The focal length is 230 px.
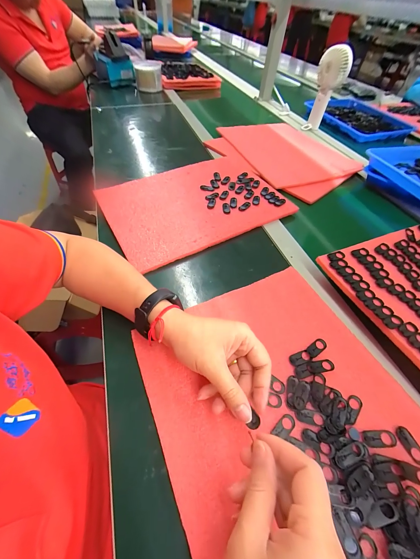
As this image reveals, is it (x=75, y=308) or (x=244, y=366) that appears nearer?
(x=244, y=366)

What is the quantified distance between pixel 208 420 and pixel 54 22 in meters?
1.83

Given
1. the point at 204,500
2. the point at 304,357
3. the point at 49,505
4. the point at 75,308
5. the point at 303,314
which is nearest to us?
the point at 49,505

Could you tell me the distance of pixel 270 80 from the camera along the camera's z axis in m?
0.92

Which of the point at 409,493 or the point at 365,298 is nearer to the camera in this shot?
the point at 409,493

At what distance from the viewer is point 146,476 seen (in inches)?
8.35

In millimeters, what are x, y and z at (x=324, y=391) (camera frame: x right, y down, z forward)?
(129, 126, 254)

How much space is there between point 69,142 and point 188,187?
118.0 cm

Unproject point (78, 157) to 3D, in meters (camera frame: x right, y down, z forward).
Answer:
(-0.752, -0.700, 1.295)

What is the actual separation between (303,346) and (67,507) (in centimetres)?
27.6

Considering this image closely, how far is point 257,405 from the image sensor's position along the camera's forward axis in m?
0.21

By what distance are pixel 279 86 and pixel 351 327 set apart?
1.53 m

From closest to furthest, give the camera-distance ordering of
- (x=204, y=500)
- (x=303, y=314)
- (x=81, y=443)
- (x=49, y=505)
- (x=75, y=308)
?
(x=49, y=505)
(x=204, y=500)
(x=81, y=443)
(x=303, y=314)
(x=75, y=308)

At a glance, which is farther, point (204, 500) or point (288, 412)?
point (288, 412)

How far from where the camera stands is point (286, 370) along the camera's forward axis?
268 millimetres

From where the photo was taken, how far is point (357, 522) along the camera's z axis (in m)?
0.19

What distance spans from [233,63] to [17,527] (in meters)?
2.18

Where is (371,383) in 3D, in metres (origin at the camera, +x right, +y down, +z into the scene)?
(0.185, 0.119, 0.260)

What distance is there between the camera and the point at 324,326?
30.3 cm

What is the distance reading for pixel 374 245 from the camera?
368mm

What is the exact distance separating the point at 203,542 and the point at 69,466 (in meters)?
0.13

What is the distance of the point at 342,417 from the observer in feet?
0.77

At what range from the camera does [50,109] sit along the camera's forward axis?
116.6 cm
